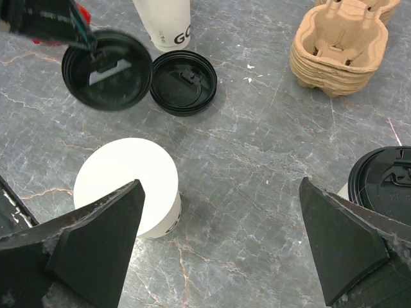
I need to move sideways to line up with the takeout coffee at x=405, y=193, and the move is 14.7 centimetres to the right.
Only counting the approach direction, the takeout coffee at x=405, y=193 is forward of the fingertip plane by 3.4 centimetres.
